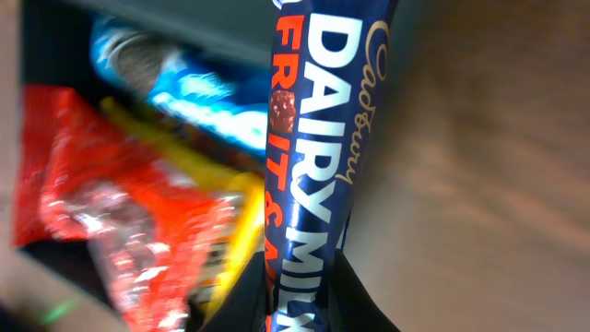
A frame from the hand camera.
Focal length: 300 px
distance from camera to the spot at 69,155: 177 mm.
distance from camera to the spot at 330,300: 66 mm.
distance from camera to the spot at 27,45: 168 mm.
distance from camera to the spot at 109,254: 171 mm.
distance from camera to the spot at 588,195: 161 mm.
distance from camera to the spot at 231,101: 154 mm.
